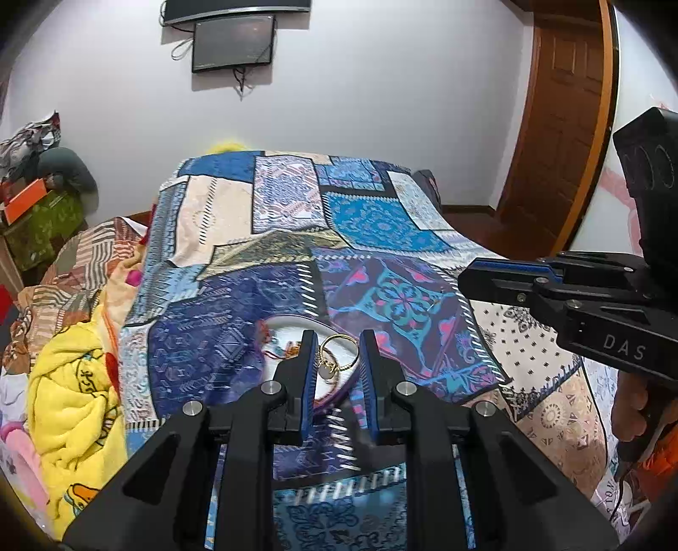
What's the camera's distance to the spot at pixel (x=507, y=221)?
around 1865 millimeters
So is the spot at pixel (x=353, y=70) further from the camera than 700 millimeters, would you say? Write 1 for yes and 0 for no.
1
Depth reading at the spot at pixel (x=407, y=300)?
around 307 millimeters
